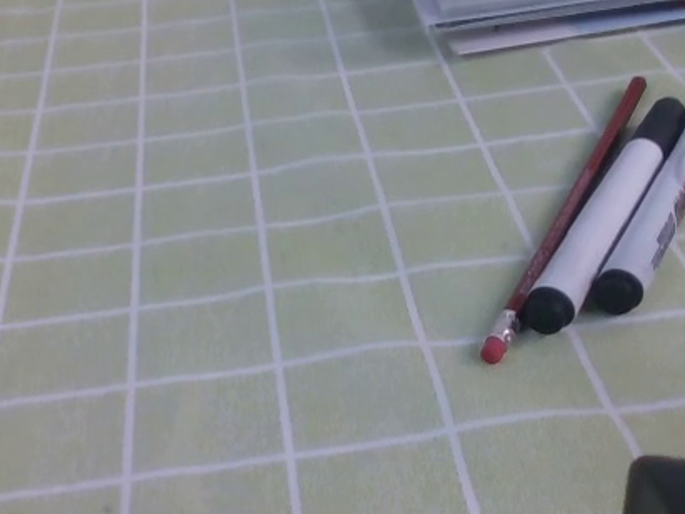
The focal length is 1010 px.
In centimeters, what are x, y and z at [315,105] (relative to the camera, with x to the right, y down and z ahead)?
(-1.2, -6.8, 46.0)

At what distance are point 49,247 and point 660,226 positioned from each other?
223 mm

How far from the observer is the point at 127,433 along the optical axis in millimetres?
304

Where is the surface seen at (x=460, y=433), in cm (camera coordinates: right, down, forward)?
(3.5, 5.2, 29.5)

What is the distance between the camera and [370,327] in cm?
33.6

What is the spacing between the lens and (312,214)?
39.1cm

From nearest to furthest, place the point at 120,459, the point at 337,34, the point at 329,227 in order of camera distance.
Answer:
the point at 120,459 → the point at 329,227 → the point at 337,34

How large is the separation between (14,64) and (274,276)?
0.773 ft

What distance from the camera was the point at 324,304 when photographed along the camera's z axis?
0.347 metres

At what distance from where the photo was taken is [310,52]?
1.655 ft

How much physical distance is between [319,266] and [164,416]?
0.086 metres

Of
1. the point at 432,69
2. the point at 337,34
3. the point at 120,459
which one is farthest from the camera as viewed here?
the point at 337,34

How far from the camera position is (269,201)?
40.1 cm

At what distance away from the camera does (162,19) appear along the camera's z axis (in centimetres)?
54.9

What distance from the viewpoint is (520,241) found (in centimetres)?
36.8

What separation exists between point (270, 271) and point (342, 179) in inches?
2.51

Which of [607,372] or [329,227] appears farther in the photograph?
[329,227]

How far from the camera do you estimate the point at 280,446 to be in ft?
0.970

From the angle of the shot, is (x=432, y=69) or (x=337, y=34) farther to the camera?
(x=337, y=34)

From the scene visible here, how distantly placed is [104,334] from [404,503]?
4.96 inches

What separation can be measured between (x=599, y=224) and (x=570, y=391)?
71mm

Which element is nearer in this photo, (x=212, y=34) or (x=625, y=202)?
(x=625, y=202)

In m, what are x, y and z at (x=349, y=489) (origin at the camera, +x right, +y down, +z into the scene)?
(0.002, 0.066, 0.281)
